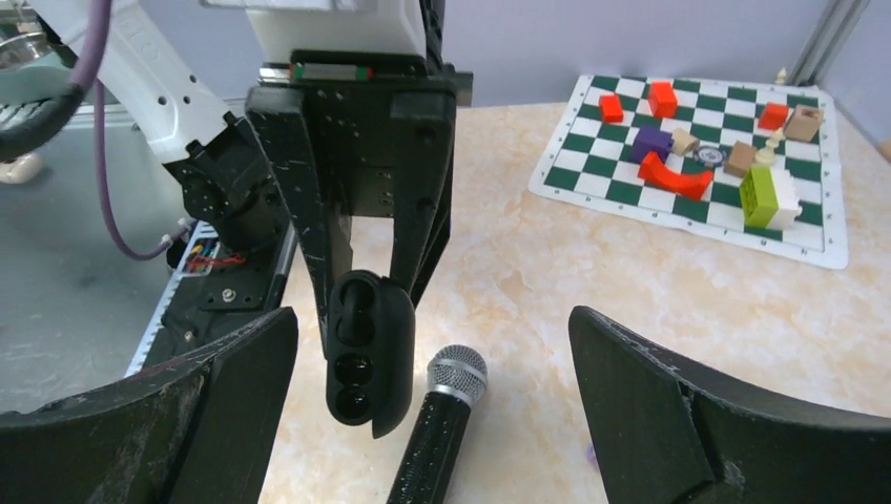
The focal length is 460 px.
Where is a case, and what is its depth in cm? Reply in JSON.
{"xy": [369, 352], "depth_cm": 18.6}
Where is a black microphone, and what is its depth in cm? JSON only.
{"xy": [441, 421], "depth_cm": 34.6}
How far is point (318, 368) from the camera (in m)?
0.425
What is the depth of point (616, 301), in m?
0.445
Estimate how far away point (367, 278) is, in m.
0.192
